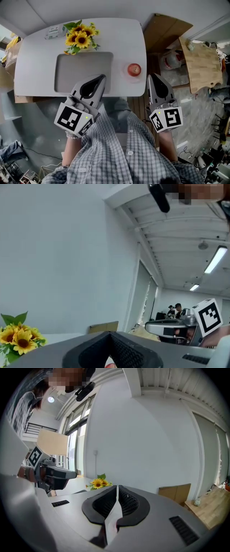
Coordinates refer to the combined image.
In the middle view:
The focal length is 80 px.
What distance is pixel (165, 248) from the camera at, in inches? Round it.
Approximately 83 inches.

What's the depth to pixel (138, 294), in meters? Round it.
Approximately 2.35 meters.

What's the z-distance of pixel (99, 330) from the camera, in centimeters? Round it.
Approximately 87 centimeters.

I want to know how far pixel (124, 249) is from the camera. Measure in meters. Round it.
Approximately 1.40 meters.

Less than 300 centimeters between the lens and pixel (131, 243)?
Yes.

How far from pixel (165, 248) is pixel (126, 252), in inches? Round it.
Approximately 56 inches.

